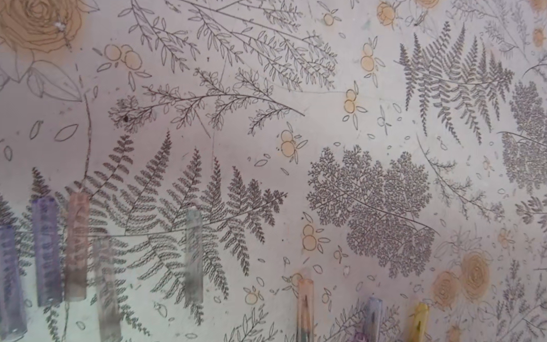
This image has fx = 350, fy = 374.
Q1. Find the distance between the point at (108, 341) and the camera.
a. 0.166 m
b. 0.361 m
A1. a

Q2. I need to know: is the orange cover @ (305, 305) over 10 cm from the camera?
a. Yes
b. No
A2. a

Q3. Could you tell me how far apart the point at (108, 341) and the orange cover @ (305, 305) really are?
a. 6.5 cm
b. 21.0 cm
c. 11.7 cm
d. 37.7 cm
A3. c

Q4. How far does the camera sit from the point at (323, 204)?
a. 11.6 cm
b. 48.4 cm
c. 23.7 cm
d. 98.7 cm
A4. c

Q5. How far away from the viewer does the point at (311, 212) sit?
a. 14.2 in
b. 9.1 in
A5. b

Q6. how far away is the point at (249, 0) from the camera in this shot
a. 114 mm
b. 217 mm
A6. b

